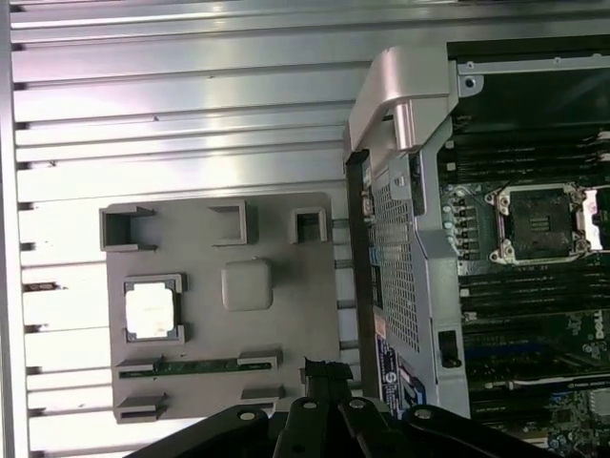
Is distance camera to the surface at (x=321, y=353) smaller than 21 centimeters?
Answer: no
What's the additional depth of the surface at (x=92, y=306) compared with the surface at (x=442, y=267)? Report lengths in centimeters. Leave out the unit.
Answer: 16.0
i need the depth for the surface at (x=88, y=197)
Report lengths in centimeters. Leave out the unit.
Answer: 36.8
